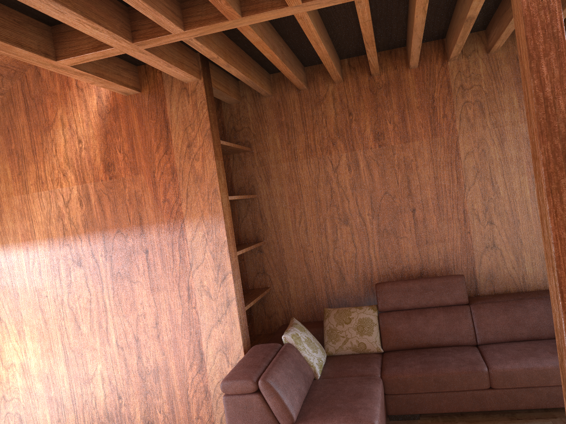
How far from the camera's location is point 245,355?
299 centimetres

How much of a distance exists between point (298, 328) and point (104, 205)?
1.55 meters

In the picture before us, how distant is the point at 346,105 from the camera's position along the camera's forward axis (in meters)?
3.76

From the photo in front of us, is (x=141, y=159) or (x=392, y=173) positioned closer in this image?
(x=141, y=159)

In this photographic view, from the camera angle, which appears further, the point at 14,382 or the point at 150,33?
the point at 14,382

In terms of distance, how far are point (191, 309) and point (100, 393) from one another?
36.4 inches

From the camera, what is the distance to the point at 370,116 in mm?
3732

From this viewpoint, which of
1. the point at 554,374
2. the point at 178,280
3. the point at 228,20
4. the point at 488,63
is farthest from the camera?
the point at 488,63

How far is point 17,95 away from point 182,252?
5.31 feet

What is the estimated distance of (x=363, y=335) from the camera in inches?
136

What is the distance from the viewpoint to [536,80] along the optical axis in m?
0.48

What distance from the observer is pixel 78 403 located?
345 cm

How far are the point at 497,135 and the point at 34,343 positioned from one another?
365 centimetres

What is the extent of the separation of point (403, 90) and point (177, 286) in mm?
2163

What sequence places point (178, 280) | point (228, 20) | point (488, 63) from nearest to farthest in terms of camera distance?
point (228, 20) < point (178, 280) < point (488, 63)

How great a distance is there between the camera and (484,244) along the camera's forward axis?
11.8ft

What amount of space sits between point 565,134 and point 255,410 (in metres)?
2.41

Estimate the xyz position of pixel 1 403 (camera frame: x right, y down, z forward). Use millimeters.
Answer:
(-2119, 1380, 3585)

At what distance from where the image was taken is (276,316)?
3980mm

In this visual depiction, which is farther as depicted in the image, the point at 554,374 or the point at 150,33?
the point at 554,374

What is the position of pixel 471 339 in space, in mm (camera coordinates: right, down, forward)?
(1212, 838, 3297)

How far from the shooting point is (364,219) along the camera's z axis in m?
3.79

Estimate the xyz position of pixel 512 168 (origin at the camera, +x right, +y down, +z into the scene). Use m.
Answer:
(1.60, -0.33, 3.54)
